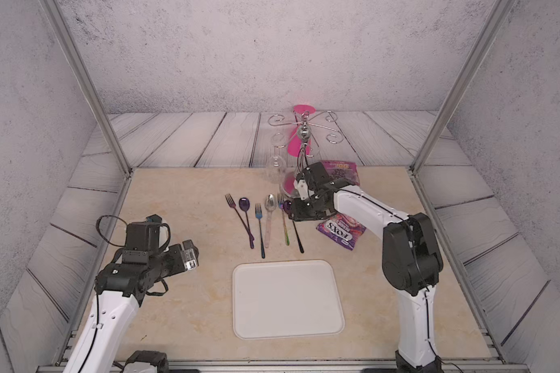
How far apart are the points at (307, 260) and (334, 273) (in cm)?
9.1
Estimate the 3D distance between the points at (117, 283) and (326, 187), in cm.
49.6
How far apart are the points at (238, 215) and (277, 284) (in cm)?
28.1
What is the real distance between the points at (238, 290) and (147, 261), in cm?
38.9
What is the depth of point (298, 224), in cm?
106.0
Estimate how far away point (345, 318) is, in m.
0.850
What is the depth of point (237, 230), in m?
1.052
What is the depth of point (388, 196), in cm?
113.8
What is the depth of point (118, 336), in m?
0.478
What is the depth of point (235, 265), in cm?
95.2
